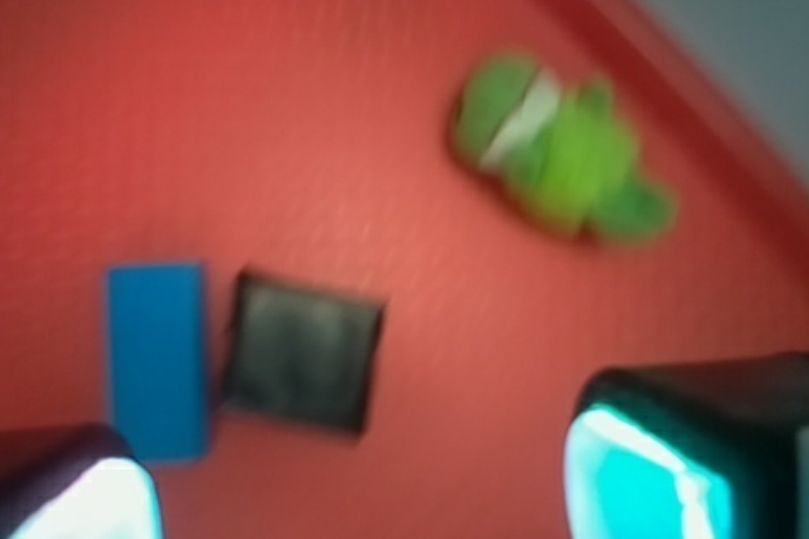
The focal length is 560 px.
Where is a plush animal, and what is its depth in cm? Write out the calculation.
Location: (557, 143)
Edges: (474, 73), (666, 230)
Span in pixels = √((666 − 474)² + (230 − 73)²) = 248 px
True span ≈ 7.9 cm
Depth = focal length × true span ÷ span in pixels = 560 × 7.9 ÷ 248 = 17.8 cm
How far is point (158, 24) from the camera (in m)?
0.19
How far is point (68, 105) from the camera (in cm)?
18.6
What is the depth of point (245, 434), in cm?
18.2
